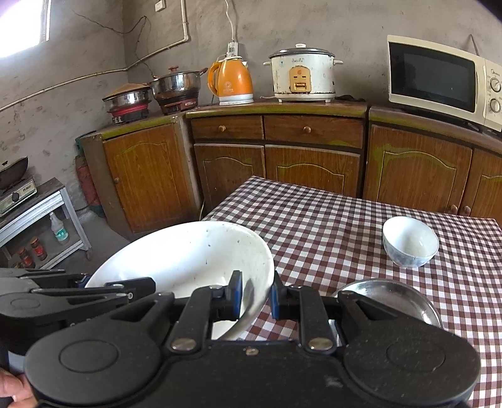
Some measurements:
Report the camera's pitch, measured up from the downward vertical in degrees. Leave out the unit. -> 60
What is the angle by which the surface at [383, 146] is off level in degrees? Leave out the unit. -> 88
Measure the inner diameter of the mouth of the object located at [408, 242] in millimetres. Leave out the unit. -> 120
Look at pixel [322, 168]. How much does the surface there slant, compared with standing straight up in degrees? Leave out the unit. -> 3
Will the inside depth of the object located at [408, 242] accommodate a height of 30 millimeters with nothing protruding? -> yes
